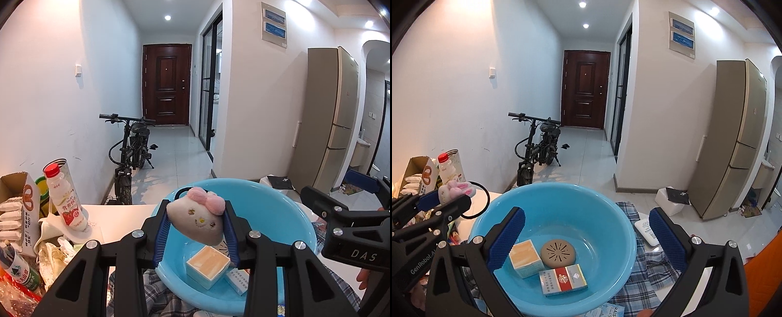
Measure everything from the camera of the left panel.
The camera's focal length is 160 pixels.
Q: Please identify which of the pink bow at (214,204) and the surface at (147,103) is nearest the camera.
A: the pink bow at (214,204)
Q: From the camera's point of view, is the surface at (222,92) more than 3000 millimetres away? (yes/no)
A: no
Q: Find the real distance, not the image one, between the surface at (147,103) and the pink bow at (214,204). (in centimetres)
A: about 395.2 centimetres
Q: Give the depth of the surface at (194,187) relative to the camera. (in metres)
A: about 0.111 metres
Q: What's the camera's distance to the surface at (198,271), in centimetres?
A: about 21.1 centimetres
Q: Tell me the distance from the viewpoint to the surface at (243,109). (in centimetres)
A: about 140.3 centimetres
